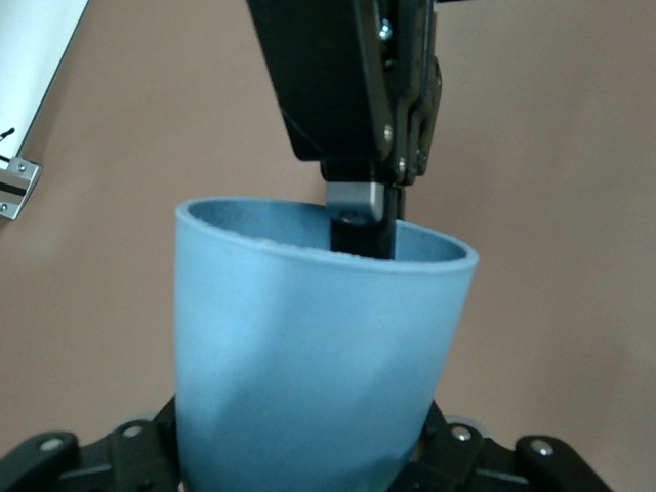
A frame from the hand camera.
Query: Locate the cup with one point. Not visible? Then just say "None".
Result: column 309, row 338
